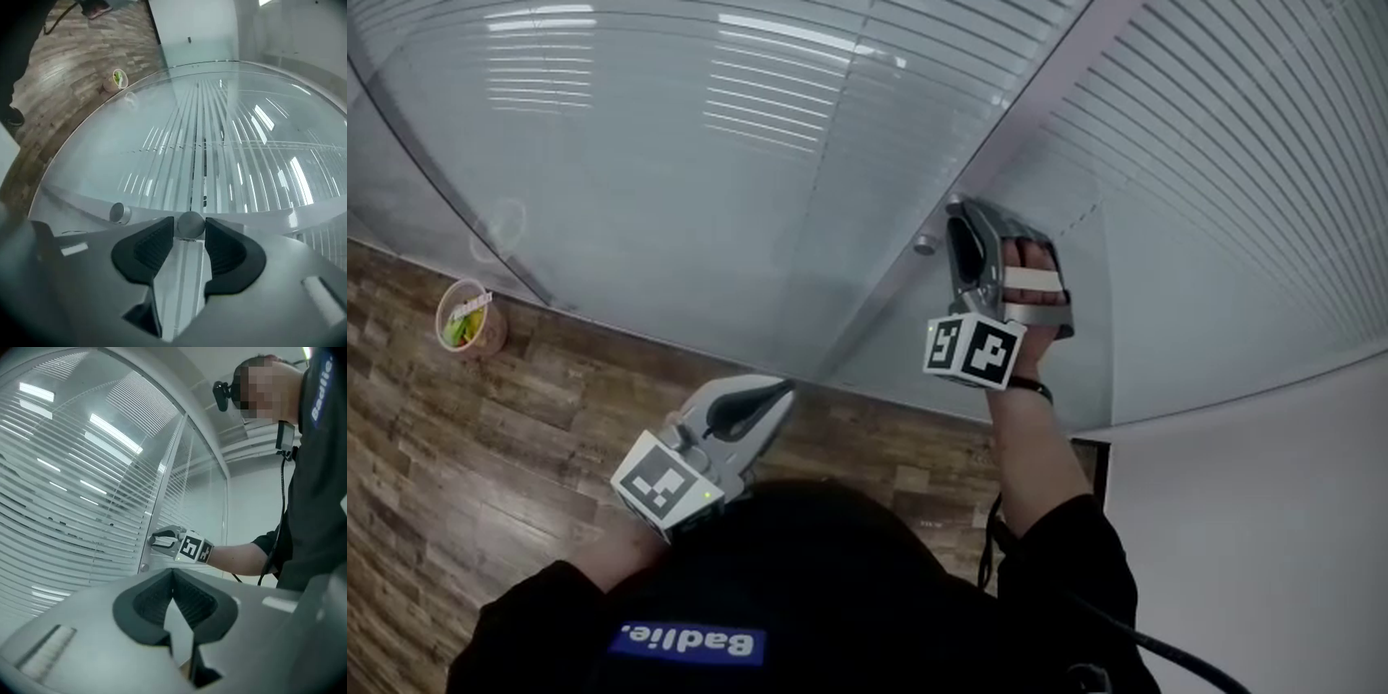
Query: Give me the direct distance from the point at [213, 250] to the little round knob near [190, 222].
Result: 3.4cm
Query: When you look at this photo, can you tell me which of the two, the little round knob near [190, 222] or the point at [213, 250], is positioned farther away from the camera that took it?
Result: the little round knob near [190, 222]
Query: In this picture, how far from the camera is the point at [184, 230]?
Result: 9.8cm
Query: How far is the point at [187, 232] from where the picture was taken?
Result: 9.7cm
Query: How far is the point at [187, 232] to the point at [162, 222]?
Result: 3.3cm
Query: The point at [162, 222] is less than 4.9cm from camera, true?
Result: nope
